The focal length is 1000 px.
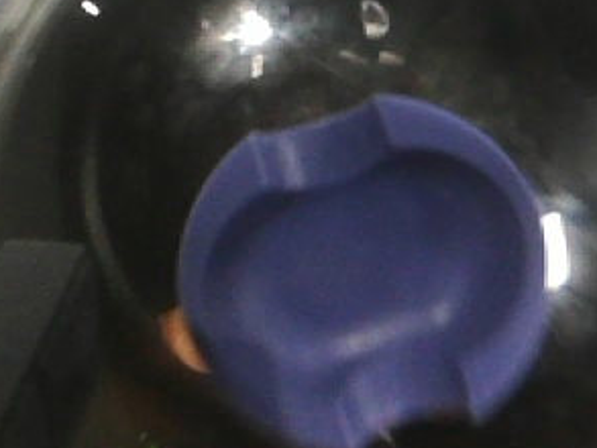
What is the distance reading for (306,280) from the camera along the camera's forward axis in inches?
6.87

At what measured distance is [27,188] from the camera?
0.219m

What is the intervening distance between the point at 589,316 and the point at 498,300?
0.171 feet

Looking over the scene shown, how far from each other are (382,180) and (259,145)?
22mm

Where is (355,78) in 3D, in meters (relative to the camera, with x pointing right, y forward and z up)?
(0.012, 0.207, 0.030)

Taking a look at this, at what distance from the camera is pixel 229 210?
0.561 ft

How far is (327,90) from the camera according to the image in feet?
0.679

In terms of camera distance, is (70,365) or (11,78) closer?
(70,365)

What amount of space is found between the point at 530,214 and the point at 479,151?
0.014 meters

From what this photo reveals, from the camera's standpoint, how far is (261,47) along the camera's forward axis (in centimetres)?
20.7

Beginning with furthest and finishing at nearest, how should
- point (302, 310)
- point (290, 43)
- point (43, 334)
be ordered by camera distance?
point (290, 43)
point (302, 310)
point (43, 334)

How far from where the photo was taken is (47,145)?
0.711 ft

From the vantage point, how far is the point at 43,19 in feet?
0.694

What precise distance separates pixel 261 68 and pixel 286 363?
6.5 cm

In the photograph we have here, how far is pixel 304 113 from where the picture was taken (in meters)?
0.207

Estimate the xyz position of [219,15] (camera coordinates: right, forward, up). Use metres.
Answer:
(-0.017, 0.207, 0.043)

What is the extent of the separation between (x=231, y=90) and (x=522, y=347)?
0.264 ft

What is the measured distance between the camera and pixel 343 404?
17.6 cm

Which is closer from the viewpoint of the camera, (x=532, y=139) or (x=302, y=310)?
(x=302, y=310)

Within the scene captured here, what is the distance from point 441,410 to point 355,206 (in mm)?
39

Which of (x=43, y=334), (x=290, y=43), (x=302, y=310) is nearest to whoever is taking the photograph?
(x=43, y=334)

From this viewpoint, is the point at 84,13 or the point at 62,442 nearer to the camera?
the point at 62,442

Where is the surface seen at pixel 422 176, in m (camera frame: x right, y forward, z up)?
(0.021, 0.170, 0.008)
